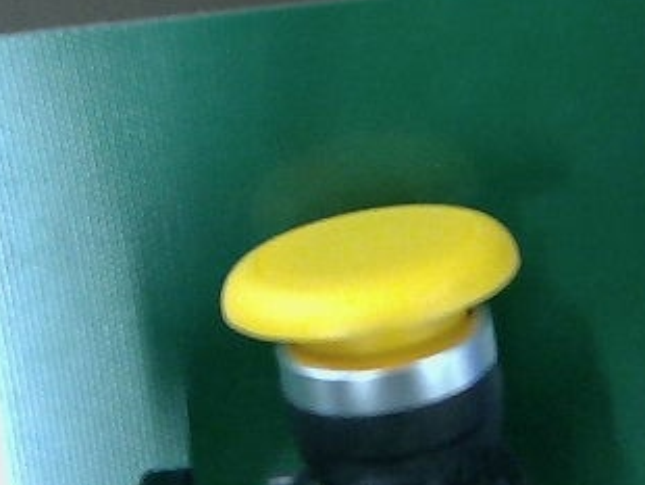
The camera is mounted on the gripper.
Q: If I'm looking through this camera, how far away is pixel (614, 205)? In centimetres, please.
A: The distance from the camera to pixel (614, 205) is 15.0 centimetres.
Q: what depth is pixel (333, 367) at
In centimetres, please.
A: The camera's distance to pixel (333, 367) comes out to 13.4 centimetres.
Q: I want to know how far pixel (186, 105) is from pixel (134, 286). In centimetres, please.
A: Pixel (186, 105) and pixel (134, 286) are 3.0 centimetres apart.
Q: Under 6.6 centimetres from the camera, pixel (425, 219)?
A: no
Q: Guess how far pixel (186, 105) is from the lens. In centimetres, please.
A: From where the picture was taken, pixel (186, 105) is about 14.9 centimetres away.
